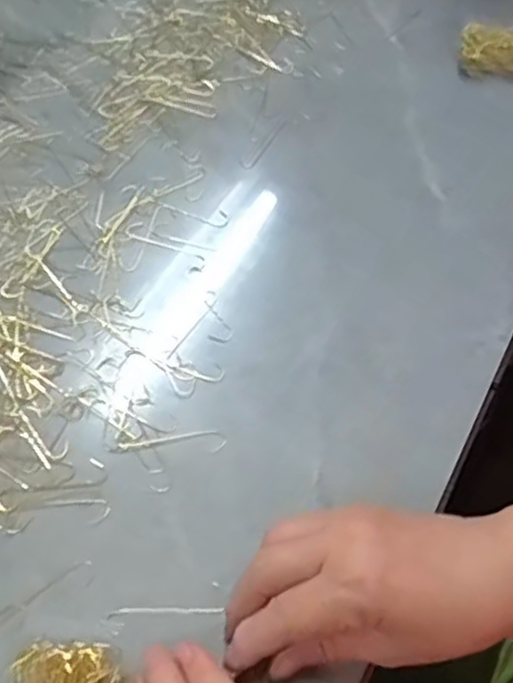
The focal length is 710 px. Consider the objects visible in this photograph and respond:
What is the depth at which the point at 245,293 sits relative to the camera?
0.47 meters

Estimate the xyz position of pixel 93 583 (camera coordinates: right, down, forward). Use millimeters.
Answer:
(-85, 126, 369)

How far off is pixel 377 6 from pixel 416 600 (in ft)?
1.80

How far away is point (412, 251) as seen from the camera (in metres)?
0.48

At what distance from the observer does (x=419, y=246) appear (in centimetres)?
48.6

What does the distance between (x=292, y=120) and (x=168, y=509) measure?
338 millimetres

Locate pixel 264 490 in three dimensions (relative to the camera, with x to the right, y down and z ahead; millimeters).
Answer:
(4, 83, 392)

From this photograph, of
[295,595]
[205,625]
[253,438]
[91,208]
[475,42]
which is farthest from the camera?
[475,42]

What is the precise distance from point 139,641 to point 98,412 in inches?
5.23

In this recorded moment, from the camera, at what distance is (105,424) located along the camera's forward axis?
0.41 m

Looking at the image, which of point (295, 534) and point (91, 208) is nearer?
point (295, 534)

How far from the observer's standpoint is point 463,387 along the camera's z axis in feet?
1.43

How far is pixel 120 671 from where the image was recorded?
1.097 ft

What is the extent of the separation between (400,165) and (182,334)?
0.727 feet

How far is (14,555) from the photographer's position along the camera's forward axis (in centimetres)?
37.3

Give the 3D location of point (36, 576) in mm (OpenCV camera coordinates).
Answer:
(-115, 123, 368)

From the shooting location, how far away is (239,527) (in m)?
0.38

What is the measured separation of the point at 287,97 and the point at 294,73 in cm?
3.6

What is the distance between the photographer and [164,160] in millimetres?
540

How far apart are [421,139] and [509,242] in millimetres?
115

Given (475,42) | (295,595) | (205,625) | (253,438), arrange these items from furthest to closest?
(475,42)
(253,438)
(205,625)
(295,595)

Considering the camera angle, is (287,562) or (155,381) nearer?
(287,562)

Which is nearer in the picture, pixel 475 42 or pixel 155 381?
pixel 155 381
